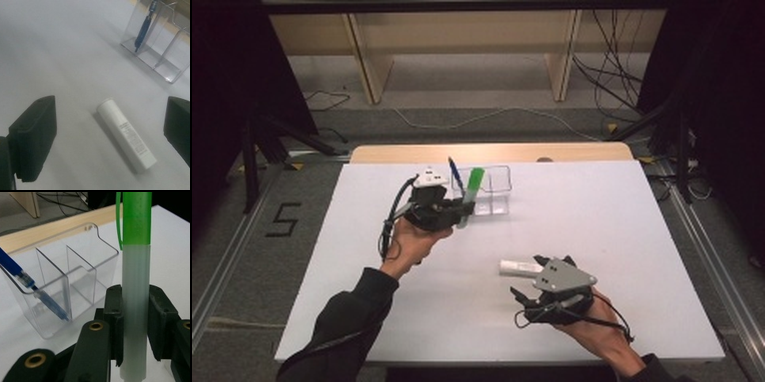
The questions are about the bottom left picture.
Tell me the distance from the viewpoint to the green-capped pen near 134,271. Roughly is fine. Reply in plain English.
The distance between the camera and the green-capped pen near 134,271 comes out to 80 mm.
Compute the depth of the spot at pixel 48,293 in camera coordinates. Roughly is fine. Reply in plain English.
The spot at pixel 48,293 sits 177 mm from the camera.
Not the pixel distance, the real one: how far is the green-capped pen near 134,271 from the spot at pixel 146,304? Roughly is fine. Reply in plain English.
The vector from the green-capped pen near 134,271 to the spot at pixel 146,304 has a length of 18 mm.
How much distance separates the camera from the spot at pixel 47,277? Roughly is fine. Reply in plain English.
The spot at pixel 47,277 appears at a camera distance of 225 mm.
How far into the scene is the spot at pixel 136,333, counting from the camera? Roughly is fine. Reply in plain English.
As far as I can tell, the spot at pixel 136,333 is 86 mm from the camera.
